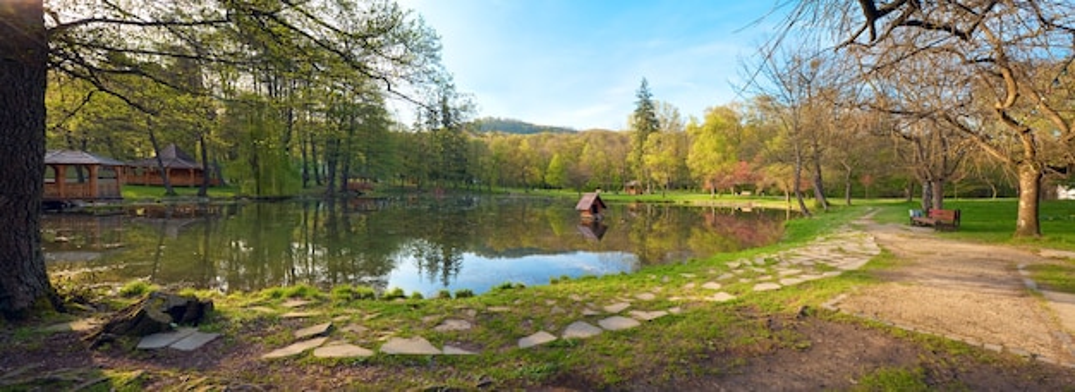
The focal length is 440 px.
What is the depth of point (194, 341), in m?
3.229
